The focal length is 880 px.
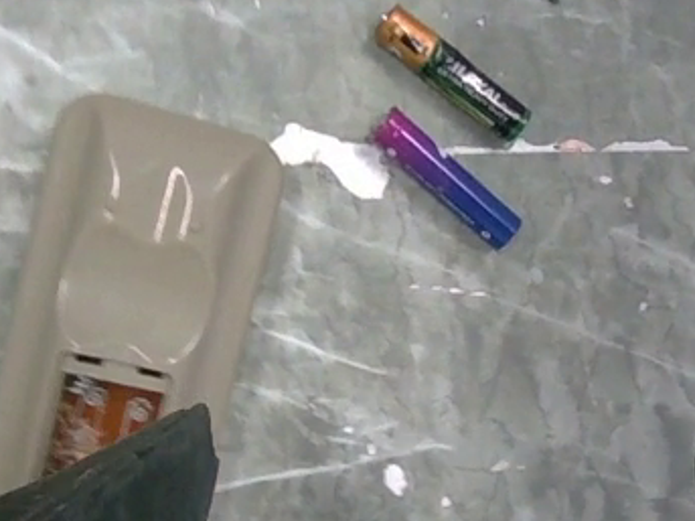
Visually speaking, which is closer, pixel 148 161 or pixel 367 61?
pixel 148 161

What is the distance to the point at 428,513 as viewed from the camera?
0.752 ft

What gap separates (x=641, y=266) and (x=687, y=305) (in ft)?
0.06

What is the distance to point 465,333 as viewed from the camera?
0.23 m

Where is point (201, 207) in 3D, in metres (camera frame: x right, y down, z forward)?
(-0.030, -0.011, 0.196)

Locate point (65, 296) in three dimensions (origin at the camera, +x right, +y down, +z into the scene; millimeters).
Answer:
(-58, 8, 194)

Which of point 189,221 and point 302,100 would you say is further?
point 302,100

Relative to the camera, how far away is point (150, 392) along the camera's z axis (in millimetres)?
198

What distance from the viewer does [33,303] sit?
196mm

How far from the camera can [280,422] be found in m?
0.22

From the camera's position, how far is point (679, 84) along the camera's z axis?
9.09 inches

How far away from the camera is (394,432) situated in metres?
0.23

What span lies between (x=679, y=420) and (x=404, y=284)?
0.09 m

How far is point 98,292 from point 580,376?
12.3 cm

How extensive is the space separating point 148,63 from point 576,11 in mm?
106

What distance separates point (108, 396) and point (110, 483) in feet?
0.28

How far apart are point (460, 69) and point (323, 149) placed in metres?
0.04

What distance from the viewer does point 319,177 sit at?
0.22 meters

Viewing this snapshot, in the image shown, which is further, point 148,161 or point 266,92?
point 266,92

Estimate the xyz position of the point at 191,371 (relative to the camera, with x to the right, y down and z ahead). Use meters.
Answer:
(-0.033, 0.025, 0.199)

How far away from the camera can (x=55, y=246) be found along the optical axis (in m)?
0.19
